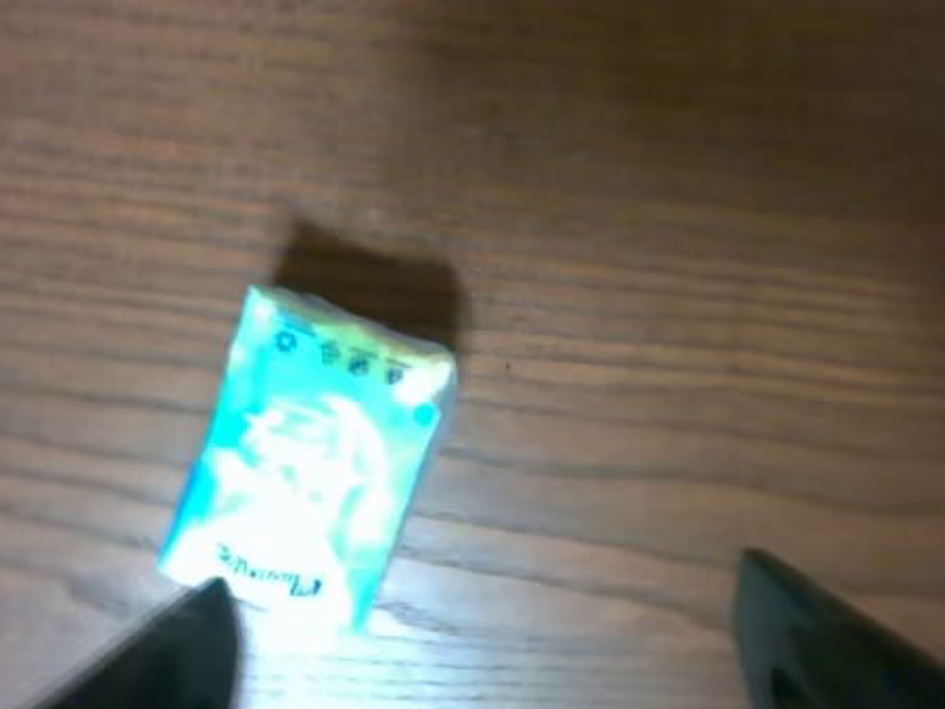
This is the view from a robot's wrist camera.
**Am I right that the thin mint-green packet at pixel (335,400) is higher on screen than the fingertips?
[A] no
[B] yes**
[B]

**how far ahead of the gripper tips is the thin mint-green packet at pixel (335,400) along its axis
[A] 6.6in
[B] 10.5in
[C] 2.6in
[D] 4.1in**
[C]

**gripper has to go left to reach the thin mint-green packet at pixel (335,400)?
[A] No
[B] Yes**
[B]

